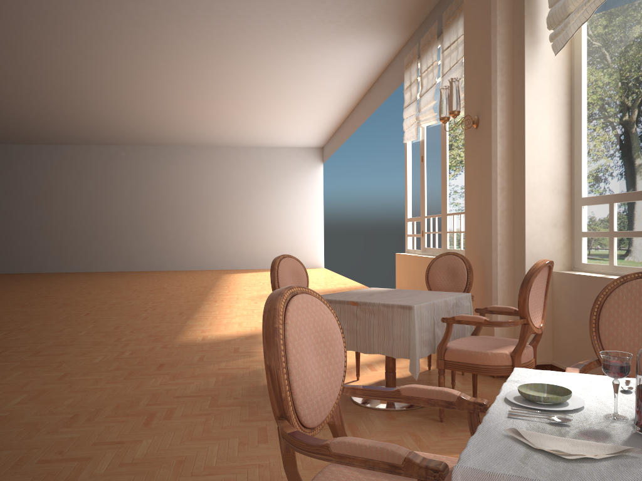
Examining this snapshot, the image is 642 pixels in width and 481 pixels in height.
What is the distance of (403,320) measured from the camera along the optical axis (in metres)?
3.12

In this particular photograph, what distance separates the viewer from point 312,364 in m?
1.48

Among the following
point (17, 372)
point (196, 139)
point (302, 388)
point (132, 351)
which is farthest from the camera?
point (196, 139)

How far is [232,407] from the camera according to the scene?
348cm

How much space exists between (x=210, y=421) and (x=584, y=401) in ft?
7.89

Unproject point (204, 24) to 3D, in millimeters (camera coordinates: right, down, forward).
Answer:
(-1604, -3072, 7667)

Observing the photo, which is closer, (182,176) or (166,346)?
(166,346)

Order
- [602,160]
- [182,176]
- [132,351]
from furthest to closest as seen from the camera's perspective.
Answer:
[182,176], [132,351], [602,160]

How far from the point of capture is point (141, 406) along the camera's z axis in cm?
351

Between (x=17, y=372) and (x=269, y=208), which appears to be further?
(x=269, y=208)

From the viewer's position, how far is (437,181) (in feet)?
22.5

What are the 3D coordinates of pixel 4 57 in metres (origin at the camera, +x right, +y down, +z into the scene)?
(-5.11, -3.06, 8.96)

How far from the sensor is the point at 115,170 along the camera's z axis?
17603 mm

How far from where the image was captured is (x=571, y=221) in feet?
13.0

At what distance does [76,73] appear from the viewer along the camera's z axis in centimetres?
988

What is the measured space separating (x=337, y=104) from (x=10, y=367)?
932 centimetres

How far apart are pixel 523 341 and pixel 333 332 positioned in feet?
5.68

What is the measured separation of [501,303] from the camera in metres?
4.11

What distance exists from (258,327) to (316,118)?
27.9 feet

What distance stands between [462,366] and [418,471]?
2032mm

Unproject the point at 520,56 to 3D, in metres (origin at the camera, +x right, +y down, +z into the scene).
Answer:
(1.42, -1.36, 3.98)

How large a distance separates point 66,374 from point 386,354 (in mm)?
2668

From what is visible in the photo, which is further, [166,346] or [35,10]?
[35,10]
